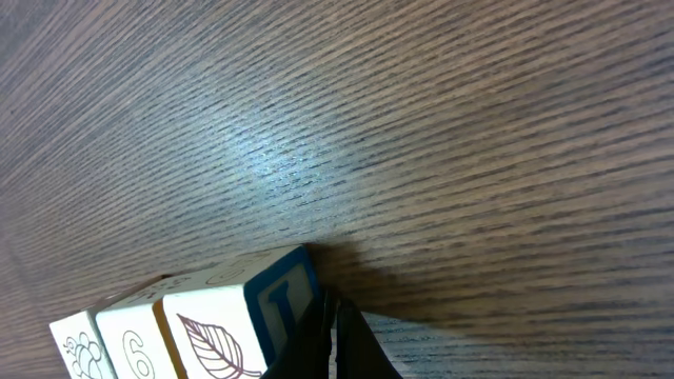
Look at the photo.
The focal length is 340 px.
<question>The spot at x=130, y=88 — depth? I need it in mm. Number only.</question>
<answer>127</answer>
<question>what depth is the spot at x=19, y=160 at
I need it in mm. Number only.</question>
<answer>168</answer>
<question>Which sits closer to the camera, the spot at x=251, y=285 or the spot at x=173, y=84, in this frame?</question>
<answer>spot at x=251, y=285</answer>
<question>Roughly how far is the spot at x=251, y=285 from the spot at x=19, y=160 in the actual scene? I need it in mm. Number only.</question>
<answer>169</answer>
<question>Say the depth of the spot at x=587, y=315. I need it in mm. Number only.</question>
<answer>78</answer>
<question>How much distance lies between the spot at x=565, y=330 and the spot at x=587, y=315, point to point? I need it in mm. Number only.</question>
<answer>6</answer>
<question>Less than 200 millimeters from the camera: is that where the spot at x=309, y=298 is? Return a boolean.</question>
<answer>True</answer>
